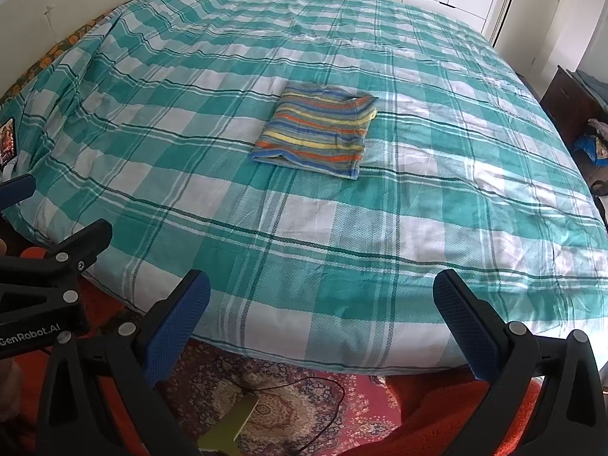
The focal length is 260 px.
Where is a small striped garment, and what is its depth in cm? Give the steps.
Position in the image: (318, 130)
Opposite edges: (270, 119), (365, 138)
Size in the image = √((365 - 270)² + (138 - 119)²) = 97 px
Physical size ≈ 18.2 cm
Depth = focal length · physical size / size in the image = 260 · 18.2 / 97 = 48.8 cm
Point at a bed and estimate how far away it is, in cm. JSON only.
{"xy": [445, 200], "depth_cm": 41.7}
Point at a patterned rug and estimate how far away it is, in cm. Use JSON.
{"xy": [295, 406], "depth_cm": 55.5}
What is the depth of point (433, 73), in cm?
69.3
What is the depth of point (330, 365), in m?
0.28
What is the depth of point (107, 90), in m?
0.52
